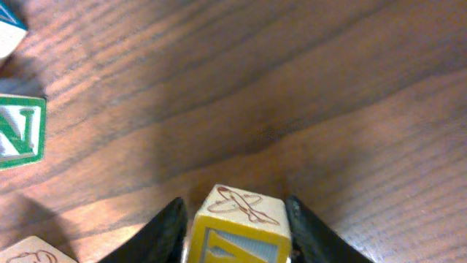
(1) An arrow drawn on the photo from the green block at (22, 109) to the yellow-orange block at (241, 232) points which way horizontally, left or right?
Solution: Right.
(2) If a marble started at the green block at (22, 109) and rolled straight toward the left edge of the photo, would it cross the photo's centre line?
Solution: No.
